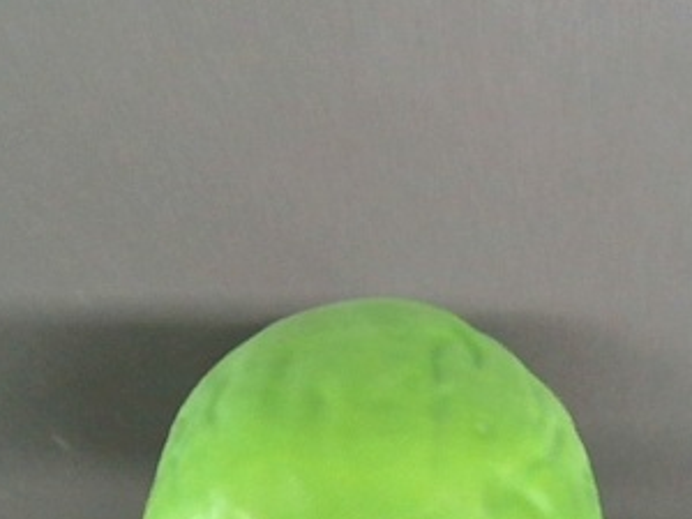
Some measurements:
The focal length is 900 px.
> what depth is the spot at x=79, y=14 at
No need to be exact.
0.18 meters
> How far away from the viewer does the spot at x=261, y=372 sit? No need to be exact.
0.12 meters
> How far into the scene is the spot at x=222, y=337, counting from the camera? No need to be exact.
0.19 meters
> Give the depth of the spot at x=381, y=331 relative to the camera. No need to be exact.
0.13 meters
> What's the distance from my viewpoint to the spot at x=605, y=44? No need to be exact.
0.17 meters
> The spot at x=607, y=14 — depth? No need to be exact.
0.17 meters
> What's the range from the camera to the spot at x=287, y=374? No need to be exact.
0.12 meters
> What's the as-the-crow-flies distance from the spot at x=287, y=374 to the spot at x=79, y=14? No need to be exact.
0.09 meters
